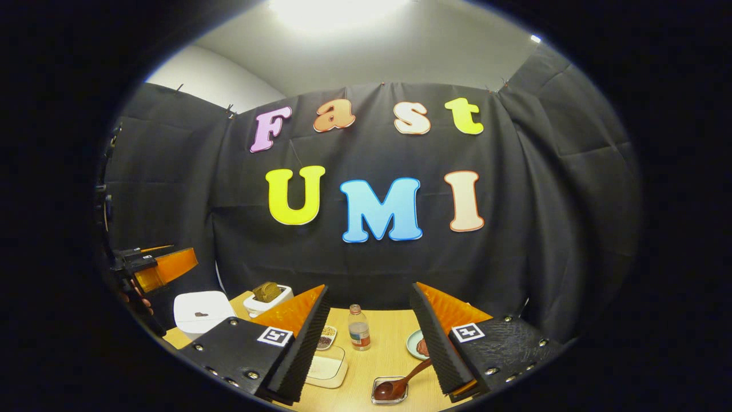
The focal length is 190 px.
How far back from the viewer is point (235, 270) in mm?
789

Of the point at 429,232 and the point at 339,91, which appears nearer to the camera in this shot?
the point at 429,232

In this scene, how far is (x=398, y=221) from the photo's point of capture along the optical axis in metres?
0.778

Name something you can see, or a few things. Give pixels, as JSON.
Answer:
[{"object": "rice tray", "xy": [327, 367]}]

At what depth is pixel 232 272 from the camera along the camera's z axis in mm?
781

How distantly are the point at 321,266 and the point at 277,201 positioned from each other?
417 millimetres

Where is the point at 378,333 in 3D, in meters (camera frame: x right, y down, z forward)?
(0.040, 0.504, 0.520)

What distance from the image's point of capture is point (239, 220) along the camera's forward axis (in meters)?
0.829

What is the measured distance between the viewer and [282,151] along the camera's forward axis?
85.5 centimetres

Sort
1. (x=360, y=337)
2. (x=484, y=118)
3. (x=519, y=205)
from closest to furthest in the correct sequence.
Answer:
(x=360, y=337) < (x=519, y=205) < (x=484, y=118)

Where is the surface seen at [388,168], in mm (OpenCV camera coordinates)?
(92, -212, 807)

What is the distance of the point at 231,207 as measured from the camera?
2.691 ft

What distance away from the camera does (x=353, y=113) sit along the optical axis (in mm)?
851

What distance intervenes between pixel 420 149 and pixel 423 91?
50.5 cm

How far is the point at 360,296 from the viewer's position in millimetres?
765

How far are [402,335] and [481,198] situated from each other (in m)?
0.739

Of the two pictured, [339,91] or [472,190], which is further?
[339,91]

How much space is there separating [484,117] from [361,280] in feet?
3.959
